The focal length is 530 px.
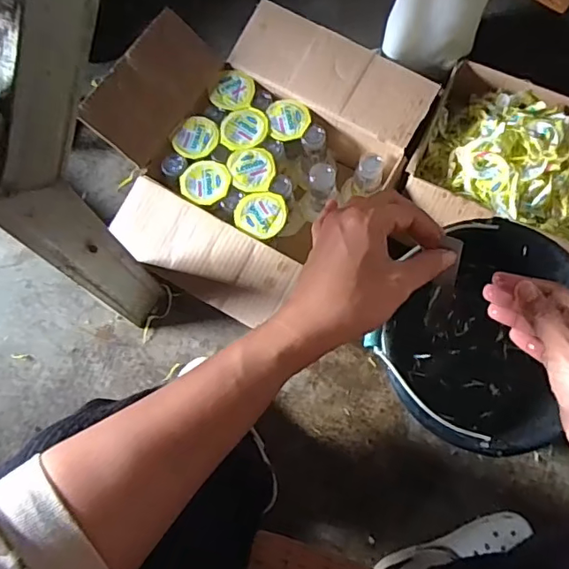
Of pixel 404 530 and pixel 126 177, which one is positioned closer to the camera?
pixel 404 530

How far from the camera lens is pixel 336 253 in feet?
1.05

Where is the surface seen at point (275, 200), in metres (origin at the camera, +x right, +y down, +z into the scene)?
(-0.014, -0.126, 0.787)

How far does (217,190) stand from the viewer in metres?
0.80

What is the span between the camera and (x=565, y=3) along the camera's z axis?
0.68 m

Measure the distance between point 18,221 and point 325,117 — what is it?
0.48 m

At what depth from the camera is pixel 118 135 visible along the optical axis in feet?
2.59

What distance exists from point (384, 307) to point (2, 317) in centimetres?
77.9

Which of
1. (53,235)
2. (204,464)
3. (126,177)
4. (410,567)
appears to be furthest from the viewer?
(126,177)

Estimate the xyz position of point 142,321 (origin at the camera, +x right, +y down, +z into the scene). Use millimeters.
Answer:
(-229, 59, 867)

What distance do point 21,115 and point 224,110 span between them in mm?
444

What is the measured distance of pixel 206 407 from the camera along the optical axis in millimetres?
298

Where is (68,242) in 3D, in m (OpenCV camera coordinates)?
(-0.239, -0.047, 0.594)

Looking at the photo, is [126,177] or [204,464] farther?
[126,177]

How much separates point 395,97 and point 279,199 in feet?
0.79

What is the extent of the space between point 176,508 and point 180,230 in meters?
0.52

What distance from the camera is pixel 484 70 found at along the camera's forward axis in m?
0.84

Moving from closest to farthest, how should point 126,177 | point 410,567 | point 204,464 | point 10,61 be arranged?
point 204,464 < point 10,61 < point 410,567 < point 126,177

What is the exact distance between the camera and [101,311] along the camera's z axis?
87.6 centimetres

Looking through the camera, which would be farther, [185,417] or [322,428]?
[322,428]

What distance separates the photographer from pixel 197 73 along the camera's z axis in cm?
83.2

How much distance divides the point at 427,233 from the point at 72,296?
2.316 feet

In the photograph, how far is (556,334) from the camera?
34.9 centimetres
